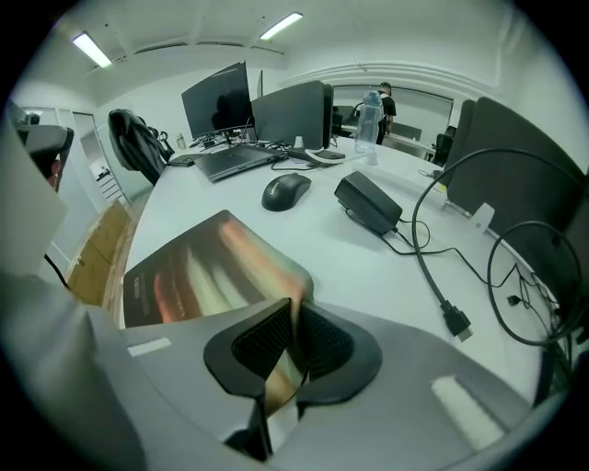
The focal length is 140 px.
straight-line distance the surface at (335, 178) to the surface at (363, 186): 15.7 centimeters
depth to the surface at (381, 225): 15.8 centimeters
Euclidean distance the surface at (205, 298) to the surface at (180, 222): 17.7 centimeters
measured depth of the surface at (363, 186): 16.6 centimeters
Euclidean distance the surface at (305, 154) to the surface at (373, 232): 33.9 centimeters
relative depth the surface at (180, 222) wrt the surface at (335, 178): -9.8 centimeters
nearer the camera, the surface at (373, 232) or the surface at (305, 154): The surface at (373, 232)
